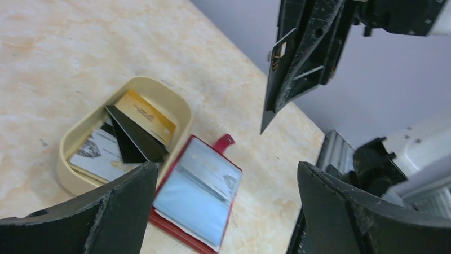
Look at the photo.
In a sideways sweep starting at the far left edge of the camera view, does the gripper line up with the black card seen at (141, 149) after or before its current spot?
before

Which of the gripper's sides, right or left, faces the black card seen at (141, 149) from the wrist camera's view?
left

